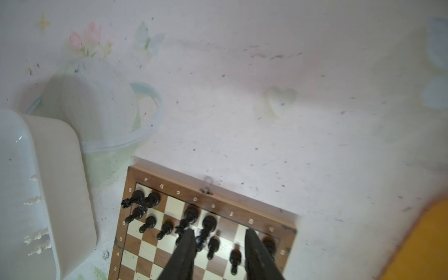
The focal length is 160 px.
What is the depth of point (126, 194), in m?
0.231
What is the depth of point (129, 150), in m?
0.242
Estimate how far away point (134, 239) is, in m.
0.235
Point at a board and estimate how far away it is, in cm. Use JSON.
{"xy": [140, 254], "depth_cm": 23.5}
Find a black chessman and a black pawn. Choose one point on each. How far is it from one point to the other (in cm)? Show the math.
Black chessman: pixel (209, 222), depth ≈ 19.9 cm
Black pawn: pixel (150, 222), depth ≈ 21.8 cm
Gap in the image plane ≈ 8.4 cm
Depth gap = 21.8 − 19.9 = 1.9 cm
Distance = √(gap in the image plane² + depth gap²) = √(8.4² + 1.9²) = 8.6 cm
